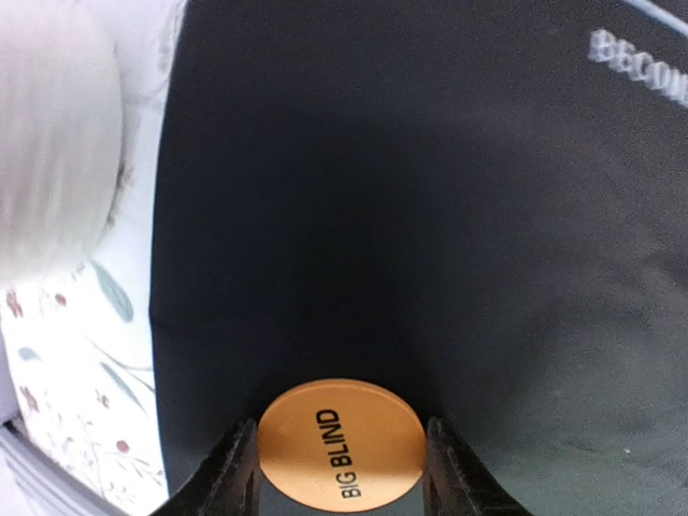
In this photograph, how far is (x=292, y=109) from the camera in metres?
0.079

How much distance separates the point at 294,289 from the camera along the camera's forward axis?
0.288 feet

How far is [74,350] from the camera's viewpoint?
0.394 feet

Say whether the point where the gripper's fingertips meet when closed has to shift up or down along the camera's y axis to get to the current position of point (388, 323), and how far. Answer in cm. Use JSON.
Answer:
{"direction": "up", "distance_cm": 3.6}

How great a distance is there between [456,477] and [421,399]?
26 millimetres

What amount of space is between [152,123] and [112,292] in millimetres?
58

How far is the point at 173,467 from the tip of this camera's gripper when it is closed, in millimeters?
81

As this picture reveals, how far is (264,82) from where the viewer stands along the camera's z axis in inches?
3.13

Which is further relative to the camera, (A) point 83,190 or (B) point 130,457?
(B) point 130,457

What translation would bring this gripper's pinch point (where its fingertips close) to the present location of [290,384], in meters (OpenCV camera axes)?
(-0.014, -0.016, 0.001)

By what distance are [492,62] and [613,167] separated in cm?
3.5

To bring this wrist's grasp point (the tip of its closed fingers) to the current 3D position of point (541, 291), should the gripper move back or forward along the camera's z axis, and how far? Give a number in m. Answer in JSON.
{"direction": "back", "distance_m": 0.019}

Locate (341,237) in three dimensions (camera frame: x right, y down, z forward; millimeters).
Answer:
(0, -4, 81)

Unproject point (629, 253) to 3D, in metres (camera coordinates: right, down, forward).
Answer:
(0.068, 0.000, 0.068)

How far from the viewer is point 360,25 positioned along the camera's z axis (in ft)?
0.226

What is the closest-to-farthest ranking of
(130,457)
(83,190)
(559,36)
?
(559,36) → (83,190) → (130,457)

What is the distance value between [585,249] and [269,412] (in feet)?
0.279

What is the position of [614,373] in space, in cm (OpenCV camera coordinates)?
(7.2, 3.2, 7.5)

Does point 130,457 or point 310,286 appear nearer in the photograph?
point 310,286

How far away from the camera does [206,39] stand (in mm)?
81

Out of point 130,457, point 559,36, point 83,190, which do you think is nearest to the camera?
point 559,36

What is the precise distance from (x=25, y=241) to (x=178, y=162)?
0.047 m

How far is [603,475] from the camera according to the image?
3.19 inches

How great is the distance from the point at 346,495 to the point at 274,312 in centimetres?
5.6

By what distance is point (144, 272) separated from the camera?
101 millimetres

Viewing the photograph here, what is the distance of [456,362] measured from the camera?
0.083 meters

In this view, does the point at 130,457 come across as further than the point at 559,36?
Yes
